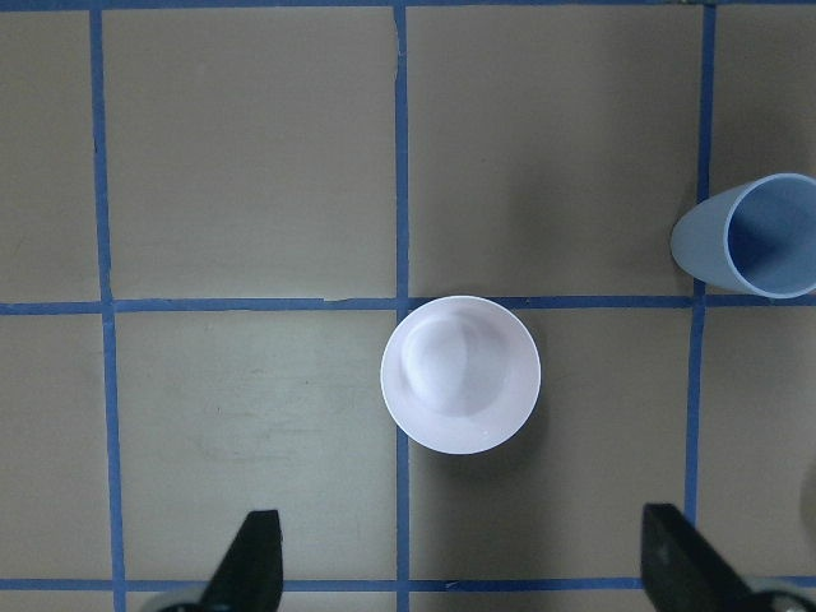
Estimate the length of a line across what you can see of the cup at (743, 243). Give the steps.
True span: about 6.7 cm
Edge pixels: (743, 185), (743, 291)
Span in pixels = 291 - 185 = 106 px
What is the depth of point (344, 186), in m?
0.48
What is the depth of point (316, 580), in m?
0.50
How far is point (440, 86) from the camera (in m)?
0.47
